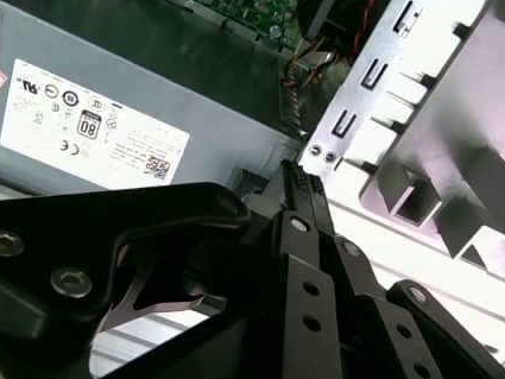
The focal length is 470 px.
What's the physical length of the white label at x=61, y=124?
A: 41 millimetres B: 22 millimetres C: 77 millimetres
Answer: C: 77 millimetres
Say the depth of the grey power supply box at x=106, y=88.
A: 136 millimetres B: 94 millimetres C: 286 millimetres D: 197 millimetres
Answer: D: 197 millimetres
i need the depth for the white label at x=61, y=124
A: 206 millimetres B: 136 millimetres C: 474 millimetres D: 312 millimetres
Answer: A: 206 millimetres
